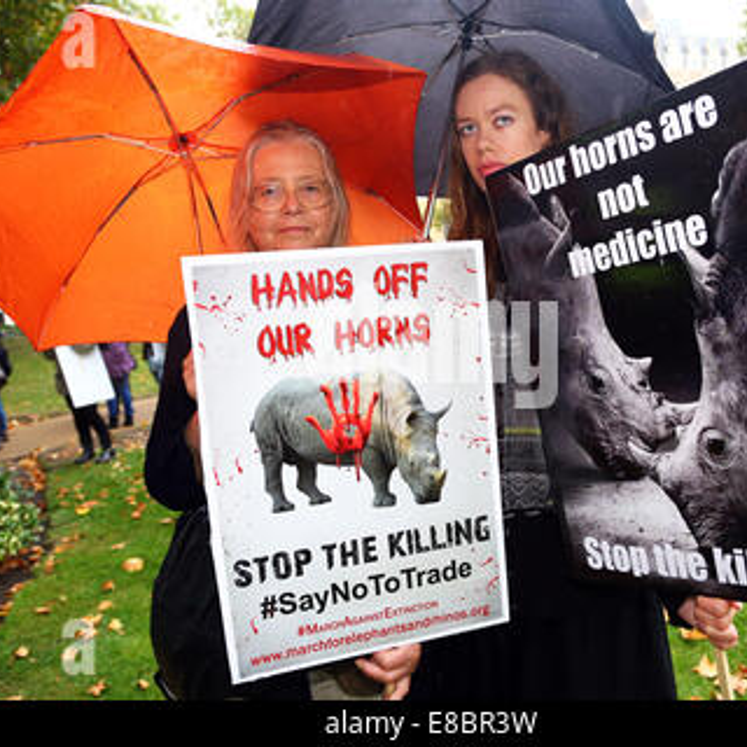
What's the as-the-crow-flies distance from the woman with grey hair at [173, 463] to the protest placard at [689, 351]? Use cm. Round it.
Approx. 87 centimeters.

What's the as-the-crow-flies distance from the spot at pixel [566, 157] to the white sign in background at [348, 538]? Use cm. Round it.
Approx. 63 centimeters.

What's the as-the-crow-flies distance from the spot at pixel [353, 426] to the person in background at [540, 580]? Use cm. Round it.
Approx. 43 centimeters.

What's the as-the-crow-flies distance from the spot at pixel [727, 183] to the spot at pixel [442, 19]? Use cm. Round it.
Approx. 80 centimeters.

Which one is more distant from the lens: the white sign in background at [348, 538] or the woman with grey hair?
The woman with grey hair.

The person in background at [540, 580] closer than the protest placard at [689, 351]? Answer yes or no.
No.

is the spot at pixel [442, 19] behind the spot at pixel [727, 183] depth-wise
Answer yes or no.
Yes.

